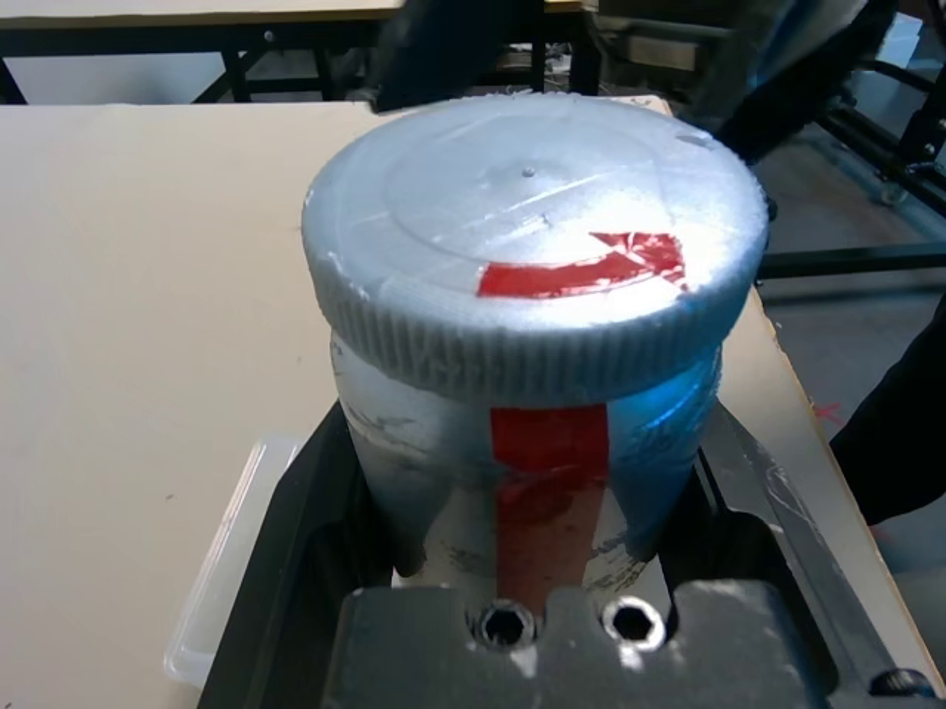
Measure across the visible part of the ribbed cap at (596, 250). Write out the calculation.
Physical span ≈ 5.0 cm
Edge pixels: (306, 250), (761, 250)
Span in the image = 761 - 306 = 455 px
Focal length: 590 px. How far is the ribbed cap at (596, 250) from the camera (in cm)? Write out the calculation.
Depth = focal length × physical span / span in the image = 590 × 5.0 / 455 = 6.5 cm
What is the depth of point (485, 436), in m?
0.065
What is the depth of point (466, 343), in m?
0.055
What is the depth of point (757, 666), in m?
0.054
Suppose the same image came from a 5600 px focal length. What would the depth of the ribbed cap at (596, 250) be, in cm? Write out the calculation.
Depth = focal length × physical span / span in the image = 5600 × 5.0 / 455 = 61.5 cm
